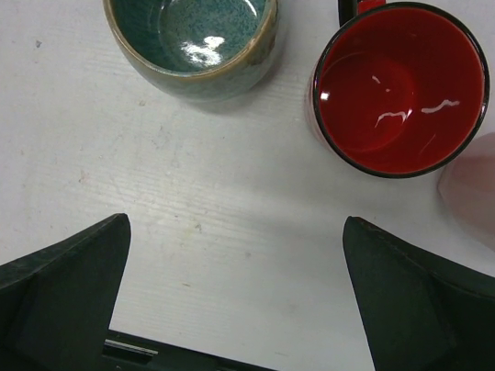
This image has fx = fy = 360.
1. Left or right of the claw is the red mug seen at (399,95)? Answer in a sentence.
From the hand's current position, the red mug seen at (399,95) is to the right.
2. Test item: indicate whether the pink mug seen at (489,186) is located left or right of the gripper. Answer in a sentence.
In the photo, the pink mug seen at (489,186) is found to the right of the gripper.
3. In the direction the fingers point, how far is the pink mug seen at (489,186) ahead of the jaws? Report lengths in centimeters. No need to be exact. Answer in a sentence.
Only counting the approach direction, the pink mug seen at (489,186) is forward of the fingertip plane by 4 cm.
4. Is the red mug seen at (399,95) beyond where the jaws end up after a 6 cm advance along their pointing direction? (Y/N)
Y
